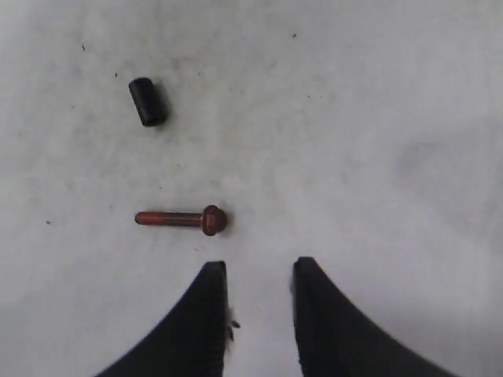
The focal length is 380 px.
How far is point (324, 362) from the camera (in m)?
0.077
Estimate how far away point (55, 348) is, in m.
0.312
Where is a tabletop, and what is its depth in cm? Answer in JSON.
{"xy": [377, 118], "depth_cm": 21.9}
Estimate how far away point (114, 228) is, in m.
0.294
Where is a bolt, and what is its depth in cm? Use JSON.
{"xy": [182, 219], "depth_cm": 25.5}
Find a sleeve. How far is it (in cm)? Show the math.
Pixel: (147, 101)
Opposite edges: (140, 77), (157, 125)
Size in pixels = √((157 - 140)² + (125 - 77)²) = 51 px
Real size ≈ 3.4 cm
Distance from the camera = focal length × real size / size in pixels = 380 × 3.4 / 51 = 25.3 cm
